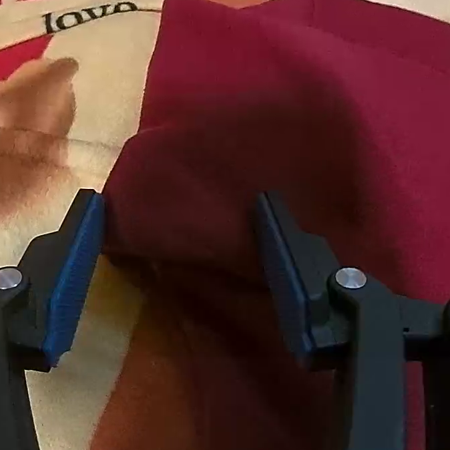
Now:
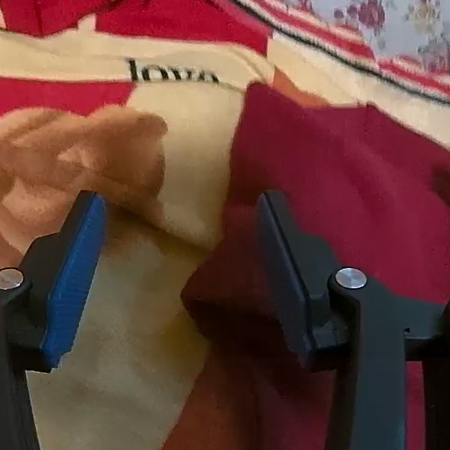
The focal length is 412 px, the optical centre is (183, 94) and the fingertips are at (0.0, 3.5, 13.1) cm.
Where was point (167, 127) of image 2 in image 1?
[78, 65]
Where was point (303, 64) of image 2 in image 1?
out of view
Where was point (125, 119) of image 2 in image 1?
[37, 70]
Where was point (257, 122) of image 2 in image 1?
[177, 33]
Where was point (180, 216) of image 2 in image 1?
[90, 148]
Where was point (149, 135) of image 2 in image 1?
[58, 78]
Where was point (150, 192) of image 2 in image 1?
[59, 133]
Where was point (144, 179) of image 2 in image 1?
[53, 122]
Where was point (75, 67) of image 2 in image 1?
out of view
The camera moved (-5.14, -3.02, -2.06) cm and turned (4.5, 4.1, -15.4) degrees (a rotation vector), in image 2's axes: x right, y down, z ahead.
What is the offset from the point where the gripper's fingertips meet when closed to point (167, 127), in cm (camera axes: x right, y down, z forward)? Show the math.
In image 1: (78, 65)
Lens distortion: small
Without the rotation = (78, 65) rotated by (-4.5, -4.1, 15.4) degrees = (54, 66)
Parallax in x = 54 - 167 = -113 px
Pixels from centre = 54 - 183 = -129 px
Depth = (focal length * move right - pixels from centre * move ahead) / parallax = (412 * (-5.14) - (-129) * (-2.06)) / (-113) = (-2117.68 - 265.74) / (-113) = -2383.42 / (-113) = 21.1 cm
Right of the camera = (x - centre x) * depth / focal length = (167 - 183) * 21.1 / 412 = -0.8 cm
Down from the camera = (y - centre y) * depth / focal length = (127 - 94) * 21.1 / 412 = 1.7 cm
Offset = (right, down, depth) - fingertips = (-0.8, 1.7, 21.1) - (0.0, 3.5, 13.1) = (-0.8, -1.8, 8.0) cm
Between the fingers? no
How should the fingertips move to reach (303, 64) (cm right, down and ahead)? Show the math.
In image 1: out of view, so can't triangulate
Depth by eye: about 29.4 cm
Right of the camera: about 8.8 cm
Down from the camera: about -2.2 cm
Offset = (right, down, depth) - fingertips = (8.8, -2.2, 29.4) - (0.0, 3.5, 13.1) = (8.8, -5.7, 16.3) cm
Between the fingers? no
